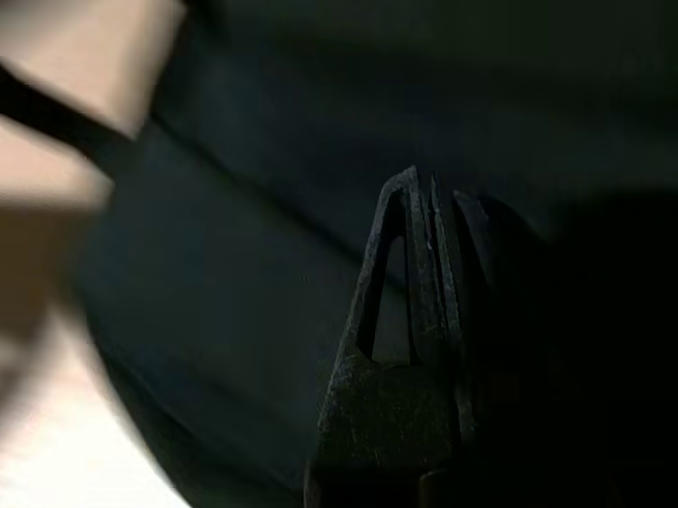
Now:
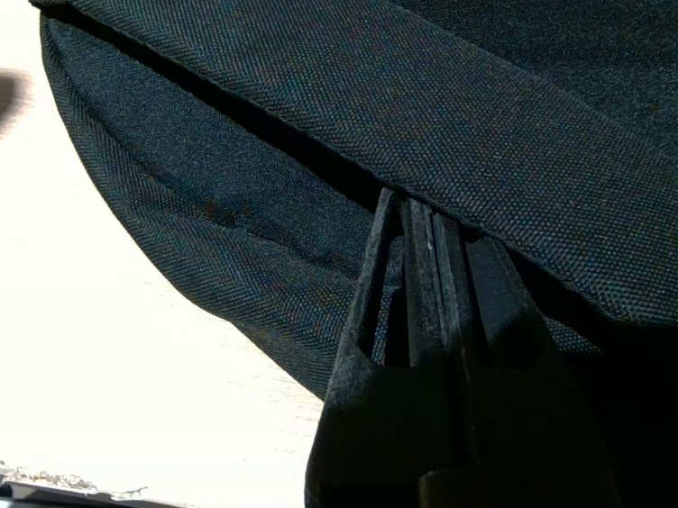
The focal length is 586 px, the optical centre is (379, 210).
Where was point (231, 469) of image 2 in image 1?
out of view
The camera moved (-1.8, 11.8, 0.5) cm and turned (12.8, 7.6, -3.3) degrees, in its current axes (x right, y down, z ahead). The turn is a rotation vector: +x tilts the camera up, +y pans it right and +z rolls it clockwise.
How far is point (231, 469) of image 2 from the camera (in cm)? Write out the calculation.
In image 1: out of view, so can't triangulate
Estimated depth ≈ 18.2 cm
